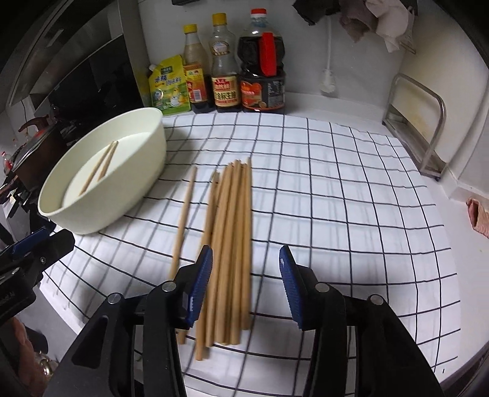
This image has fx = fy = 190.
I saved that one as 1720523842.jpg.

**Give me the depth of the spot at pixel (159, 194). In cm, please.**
Estimated at 26.0 cm.

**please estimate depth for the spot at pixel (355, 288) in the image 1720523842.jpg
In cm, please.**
Looks like 15.7 cm.

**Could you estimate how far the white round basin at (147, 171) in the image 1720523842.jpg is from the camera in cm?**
I'd estimate 23.5 cm.

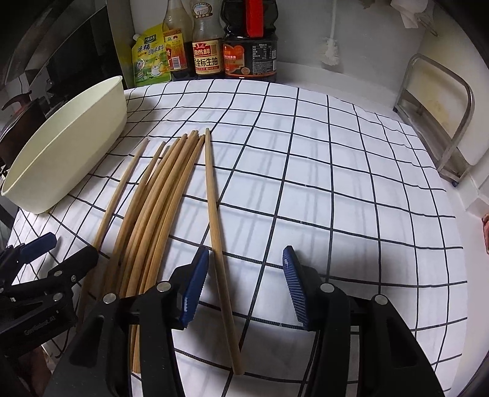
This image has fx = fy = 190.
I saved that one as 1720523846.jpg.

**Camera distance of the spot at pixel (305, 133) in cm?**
That's 20.8 cm.

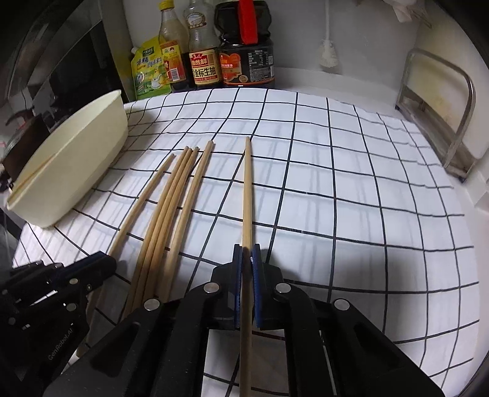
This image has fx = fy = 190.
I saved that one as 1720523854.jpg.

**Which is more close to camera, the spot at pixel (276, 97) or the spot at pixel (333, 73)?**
The spot at pixel (276, 97) sits closer.

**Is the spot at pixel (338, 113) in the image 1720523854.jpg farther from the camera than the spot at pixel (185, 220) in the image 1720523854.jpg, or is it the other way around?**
Farther: the spot at pixel (338, 113) in the image 1720523854.jpg

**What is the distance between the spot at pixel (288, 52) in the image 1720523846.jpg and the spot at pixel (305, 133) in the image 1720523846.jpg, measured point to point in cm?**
My estimate is 25.1 cm.

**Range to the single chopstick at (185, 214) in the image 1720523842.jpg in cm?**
Roughly 23.1 cm.

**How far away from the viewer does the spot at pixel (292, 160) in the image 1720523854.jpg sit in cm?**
Maybe 18.5 cm.

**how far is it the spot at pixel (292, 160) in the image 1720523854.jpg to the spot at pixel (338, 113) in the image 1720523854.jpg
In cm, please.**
Roughly 12.8 cm in a straight line.

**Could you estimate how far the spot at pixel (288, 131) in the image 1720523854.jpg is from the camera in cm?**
About 21.4 cm.

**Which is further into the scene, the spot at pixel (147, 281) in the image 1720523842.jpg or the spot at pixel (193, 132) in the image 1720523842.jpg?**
That would be the spot at pixel (193, 132) in the image 1720523842.jpg.

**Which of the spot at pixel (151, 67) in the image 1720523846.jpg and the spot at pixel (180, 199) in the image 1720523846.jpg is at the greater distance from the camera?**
My answer is the spot at pixel (151, 67) in the image 1720523846.jpg.

